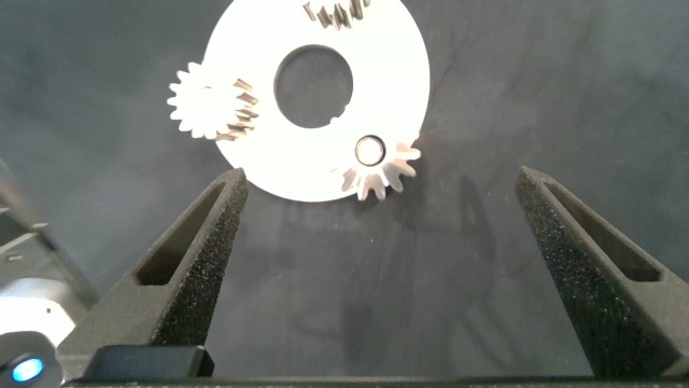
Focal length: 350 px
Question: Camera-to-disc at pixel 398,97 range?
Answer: 206 mm

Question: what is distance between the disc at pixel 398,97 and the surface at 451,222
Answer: 81 mm

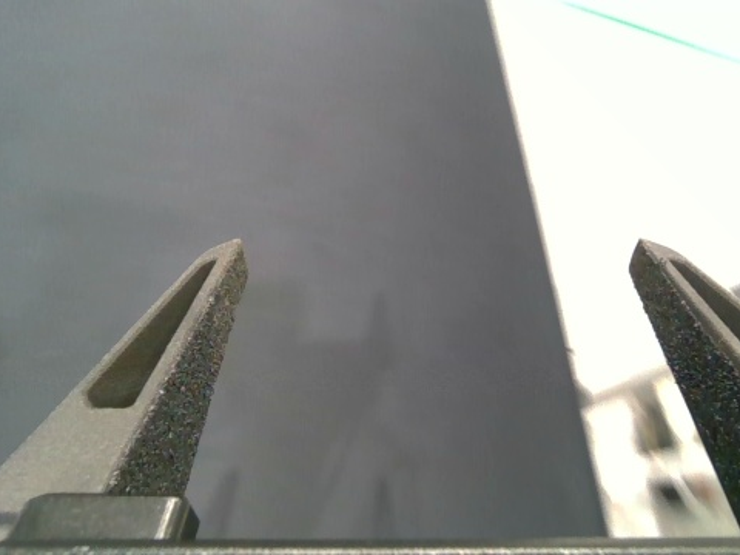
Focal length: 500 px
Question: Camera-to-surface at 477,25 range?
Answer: 626 mm

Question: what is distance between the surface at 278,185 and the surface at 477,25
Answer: 374 mm

